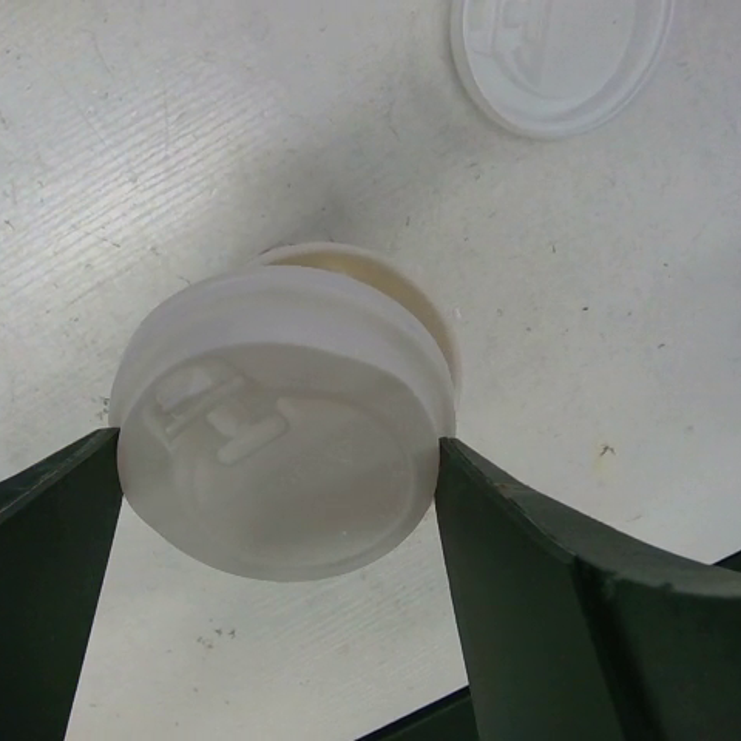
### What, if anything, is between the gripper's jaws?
The gripper is holding a round, whitish plastic lid.

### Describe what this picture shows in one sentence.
Two dark gripper jaws hold a whitish plastic lid above a pale round container on a scuffed light surface, with another lid lying at the top right.

### How far must the arm move sideways so the gripper is aligned with the flat round white lid at pixel 562,59 (mm)? Answer in a sentence.
My estimate is 112 millimetres to the right.

### Estimate the camera's range to the flat round white lid at pixel 562,59. Use mm. Answer in a sentence.
The flat round white lid at pixel 562,59 sits about 250 millimetres away.

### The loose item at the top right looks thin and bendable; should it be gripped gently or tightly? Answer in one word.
Gently

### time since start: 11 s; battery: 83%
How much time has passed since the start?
11 seconds have passed since the start.

